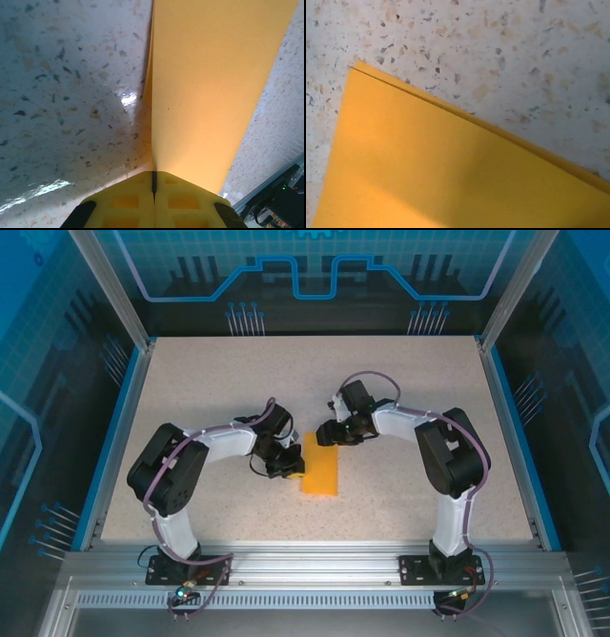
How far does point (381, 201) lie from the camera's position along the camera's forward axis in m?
0.118

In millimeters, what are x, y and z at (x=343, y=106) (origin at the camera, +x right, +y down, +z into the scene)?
(-41, -3, 124)

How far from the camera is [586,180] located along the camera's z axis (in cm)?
8.6

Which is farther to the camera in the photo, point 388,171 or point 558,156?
point 388,171

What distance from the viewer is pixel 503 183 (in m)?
0.096

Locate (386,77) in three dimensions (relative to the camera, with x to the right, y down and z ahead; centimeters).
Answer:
(-2.3, -1.2, 11.4)

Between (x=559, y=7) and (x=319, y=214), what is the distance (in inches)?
4.51

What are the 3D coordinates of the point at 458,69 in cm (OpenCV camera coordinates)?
(0.0, -1.3, 10.2)

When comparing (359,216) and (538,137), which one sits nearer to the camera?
(538,137)

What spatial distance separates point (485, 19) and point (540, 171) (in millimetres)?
44

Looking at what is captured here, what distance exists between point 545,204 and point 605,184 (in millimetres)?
16

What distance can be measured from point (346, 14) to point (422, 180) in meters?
0.063

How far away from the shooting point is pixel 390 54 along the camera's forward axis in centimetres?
11.3

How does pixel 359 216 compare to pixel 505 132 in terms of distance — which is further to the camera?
pixel 359 216

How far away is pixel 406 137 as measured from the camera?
11.1cm

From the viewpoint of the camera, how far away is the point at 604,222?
85 millimetres

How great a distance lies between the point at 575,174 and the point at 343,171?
0.269 ft

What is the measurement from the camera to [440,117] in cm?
10.5

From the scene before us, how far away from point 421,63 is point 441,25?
0.043 ft

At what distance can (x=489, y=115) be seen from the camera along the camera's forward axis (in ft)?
0.322

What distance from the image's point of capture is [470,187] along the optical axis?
0.101 meters
